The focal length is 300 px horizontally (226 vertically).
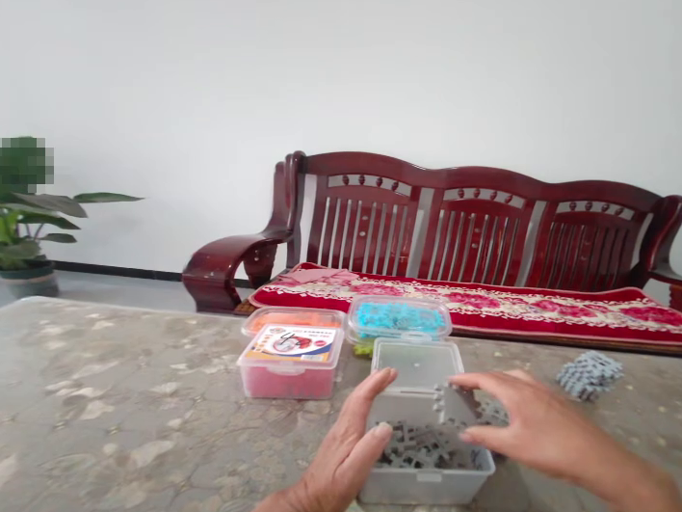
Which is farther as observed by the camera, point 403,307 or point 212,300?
point 212,300

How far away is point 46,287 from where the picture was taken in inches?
68.41

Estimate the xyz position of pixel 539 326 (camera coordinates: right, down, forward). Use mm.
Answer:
(612, 288, 821)

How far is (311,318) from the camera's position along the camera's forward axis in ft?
1.810

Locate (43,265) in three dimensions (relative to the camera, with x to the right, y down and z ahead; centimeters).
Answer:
(-135.0, 7.6, 172.3)

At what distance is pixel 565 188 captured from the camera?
117.1 centimetres

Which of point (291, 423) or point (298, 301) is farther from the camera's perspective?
point (298, 301)

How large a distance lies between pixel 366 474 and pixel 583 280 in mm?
1460

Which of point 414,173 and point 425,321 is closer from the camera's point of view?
point 425,321

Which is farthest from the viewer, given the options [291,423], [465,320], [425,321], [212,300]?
[212,300]

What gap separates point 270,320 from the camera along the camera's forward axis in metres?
0.551

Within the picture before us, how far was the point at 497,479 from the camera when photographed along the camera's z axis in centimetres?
28.0

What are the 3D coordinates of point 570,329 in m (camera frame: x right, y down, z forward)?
(0.710, 0.300, 0.803)

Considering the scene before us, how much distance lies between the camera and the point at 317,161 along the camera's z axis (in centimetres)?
134.5

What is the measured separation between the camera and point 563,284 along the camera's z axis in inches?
48.20

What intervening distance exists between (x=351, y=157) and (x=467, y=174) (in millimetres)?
486

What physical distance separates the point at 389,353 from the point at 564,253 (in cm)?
123.5

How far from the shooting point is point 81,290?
1.946 metres

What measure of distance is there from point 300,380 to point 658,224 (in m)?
1.624

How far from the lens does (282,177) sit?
132.0cm

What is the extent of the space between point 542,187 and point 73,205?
1.839 metres

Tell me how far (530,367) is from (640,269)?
1242 mm

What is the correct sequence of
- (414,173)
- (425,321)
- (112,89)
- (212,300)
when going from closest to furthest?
1. (425,321)
2. (212,300)
3. (414,173)
4. (112,89)
